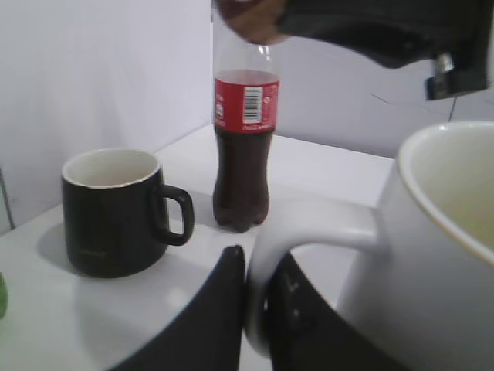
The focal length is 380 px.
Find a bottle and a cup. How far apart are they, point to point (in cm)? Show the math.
Bottle: pixel (245, 76), depth ≈ 34.3 cm
Cup: pixel (116, 192), depth ≈ 30.1 cm
Offset in the image plane ≈ 14.4 cm
Depth offset = 34.3 - 30.1 = 4.2 cm
Total distance = √(offset in the image plane² + depth offset²) = √(14.4² + 4.2²) = 15.0 cm
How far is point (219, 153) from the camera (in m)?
0.383
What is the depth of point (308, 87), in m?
0.660
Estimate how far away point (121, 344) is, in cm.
26.9
